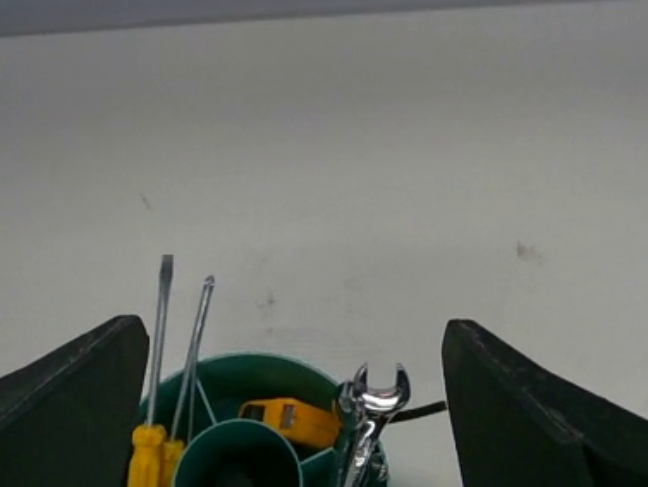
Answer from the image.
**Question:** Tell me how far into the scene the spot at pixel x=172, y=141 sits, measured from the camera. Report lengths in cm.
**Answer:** 55.5cm or so.

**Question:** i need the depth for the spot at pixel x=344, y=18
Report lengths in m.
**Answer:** Around 0.623m.

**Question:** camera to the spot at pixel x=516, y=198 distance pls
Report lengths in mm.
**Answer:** About 524mm from the camera.

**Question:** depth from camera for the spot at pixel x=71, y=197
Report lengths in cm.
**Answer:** The spot at pixel x=71, y=197 sits about 53.1cm away.

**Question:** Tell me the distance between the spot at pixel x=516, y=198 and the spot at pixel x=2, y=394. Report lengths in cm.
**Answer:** Somewhere around 47.4cm.

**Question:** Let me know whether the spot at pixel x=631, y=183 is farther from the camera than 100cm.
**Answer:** No.

